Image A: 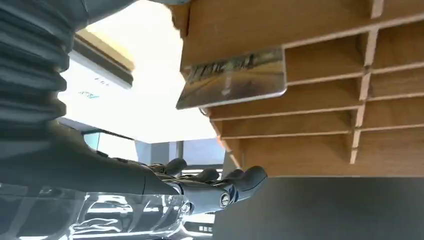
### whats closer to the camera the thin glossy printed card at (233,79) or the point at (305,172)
the thin glossy printed card at (233,79)

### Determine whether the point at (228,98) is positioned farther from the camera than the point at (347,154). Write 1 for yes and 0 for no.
0

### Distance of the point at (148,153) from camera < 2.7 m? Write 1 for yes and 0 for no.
1

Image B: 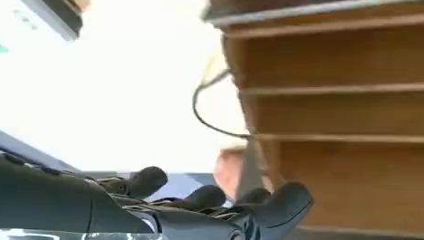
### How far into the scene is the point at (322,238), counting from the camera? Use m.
~0.274 m

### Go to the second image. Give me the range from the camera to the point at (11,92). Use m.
~0.443 m

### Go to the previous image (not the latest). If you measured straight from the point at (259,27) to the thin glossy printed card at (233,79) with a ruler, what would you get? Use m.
~0.037 m

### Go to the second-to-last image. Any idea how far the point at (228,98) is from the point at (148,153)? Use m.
~1.557 m

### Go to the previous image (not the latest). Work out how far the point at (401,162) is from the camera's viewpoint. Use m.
~0.180 m

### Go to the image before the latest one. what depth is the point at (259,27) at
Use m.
~0.122 m

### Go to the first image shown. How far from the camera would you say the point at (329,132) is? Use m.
~0.165 m

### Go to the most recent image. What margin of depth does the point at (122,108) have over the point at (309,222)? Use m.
~0.259 m

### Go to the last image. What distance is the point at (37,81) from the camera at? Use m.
~0.413 m

